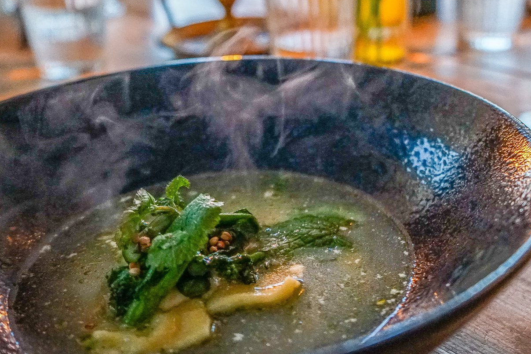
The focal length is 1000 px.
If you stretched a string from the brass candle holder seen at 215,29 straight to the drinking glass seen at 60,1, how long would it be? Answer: 12.2 cm
